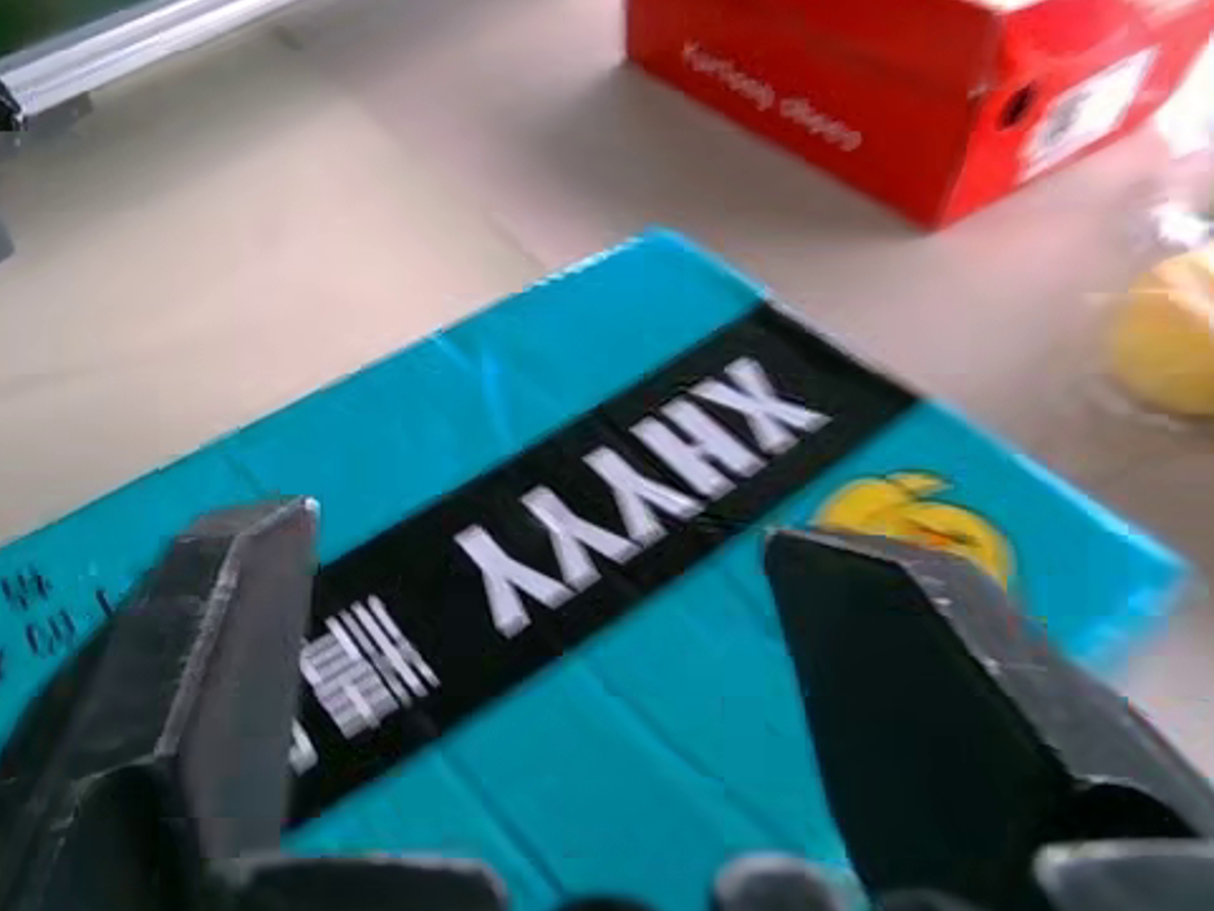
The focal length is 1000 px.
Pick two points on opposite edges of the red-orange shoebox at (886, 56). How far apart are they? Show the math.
Actual size ≈ 23.5 cm
Endpoints: (632, 56), (1195, 56)
Size in pixels = 1195 - 632 = 563 px
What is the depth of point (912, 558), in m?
0.082
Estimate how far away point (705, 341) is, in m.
0.228
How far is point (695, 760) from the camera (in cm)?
16.0
